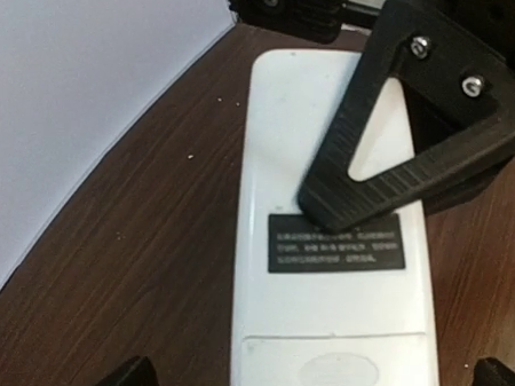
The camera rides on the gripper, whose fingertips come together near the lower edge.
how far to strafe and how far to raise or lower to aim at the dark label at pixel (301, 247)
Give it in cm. left 0 centimeters, up 3 centimeters
